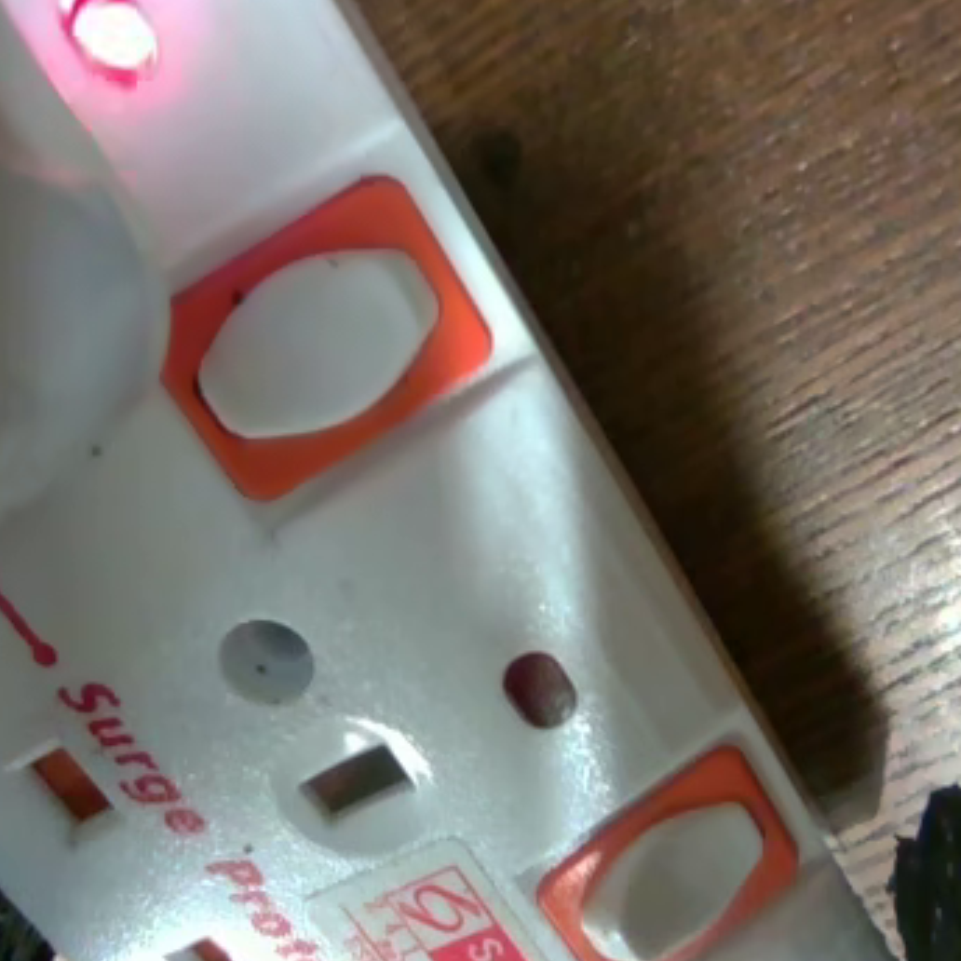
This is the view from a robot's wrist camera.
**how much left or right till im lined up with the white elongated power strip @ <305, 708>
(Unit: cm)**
Roughly 1.4 centimeters left for the white elongated power strip @ <305, 708>.

